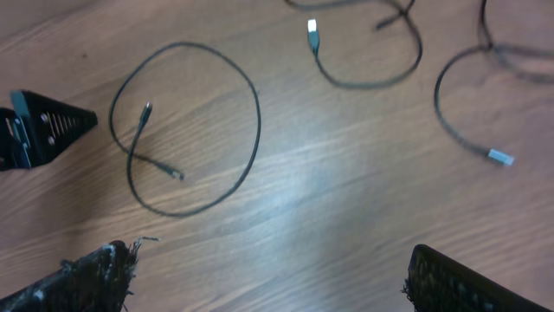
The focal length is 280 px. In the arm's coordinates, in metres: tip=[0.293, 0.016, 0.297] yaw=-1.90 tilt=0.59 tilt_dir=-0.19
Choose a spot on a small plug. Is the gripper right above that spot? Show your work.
Small plug: pixel (499, 156)
Where the gripper would land: (296, 213)
Error right in the image ≈ 0.270 m
Error up in the image ≈ 0.078 m
Image right, in the arm's axes = (cos(yaw), sin(yaw)) = (cos(-1.90), sin(-1.90)) = (-0.323, -0.946)
Image up, in the arm's axes = (-sin(yaw), cos(yaw)) = (0.946, -0.323)
Move = error right × image right + error up × image up = 0.270 × (-0.323, -0.946) + 0.078 × (0.946, -0.323) = (-0.013, -0.281) m
New position = tip + move = (0.293, 0.016) + (-0.013, -0.281) = (0.280, -0.265) m
Length of the move = √((-0.013)² + (-0.281)²) = 0.281 m
Lined up (within 0.02 m)? 0.281 ≥ 0.02, so no
